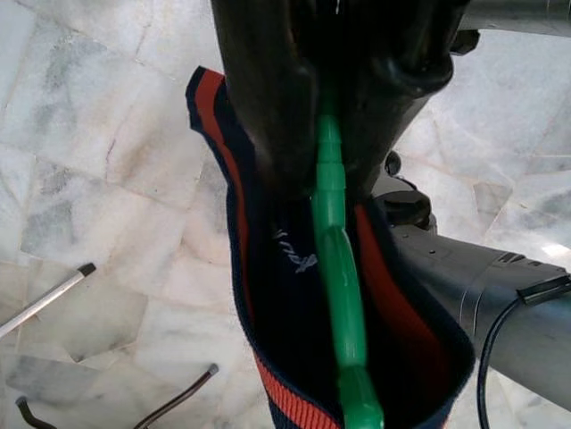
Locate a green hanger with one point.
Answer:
[344, 304]

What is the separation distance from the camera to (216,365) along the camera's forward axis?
40.24 inches

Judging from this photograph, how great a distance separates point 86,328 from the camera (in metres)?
0.951

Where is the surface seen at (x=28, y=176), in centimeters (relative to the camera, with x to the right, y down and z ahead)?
(-57.1, -9.6, 77.6)

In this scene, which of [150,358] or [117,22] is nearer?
[117,22]

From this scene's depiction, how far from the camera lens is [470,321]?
263 millimetres

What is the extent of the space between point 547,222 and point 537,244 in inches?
2.32

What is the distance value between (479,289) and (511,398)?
1.125 meters

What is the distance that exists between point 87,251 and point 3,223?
0.196 m

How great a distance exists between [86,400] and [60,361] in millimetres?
165

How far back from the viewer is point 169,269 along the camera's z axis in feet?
2.890

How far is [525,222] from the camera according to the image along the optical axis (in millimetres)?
843

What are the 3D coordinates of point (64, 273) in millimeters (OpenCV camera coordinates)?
(-554, 132, 879)

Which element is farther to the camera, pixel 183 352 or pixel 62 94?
pixel 183 352

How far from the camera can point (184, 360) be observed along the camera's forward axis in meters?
1.011

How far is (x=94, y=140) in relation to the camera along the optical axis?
2.458 ft

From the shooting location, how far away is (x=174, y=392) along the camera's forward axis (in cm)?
106.5

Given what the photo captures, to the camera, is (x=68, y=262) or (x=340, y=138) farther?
(x=68, y=262)
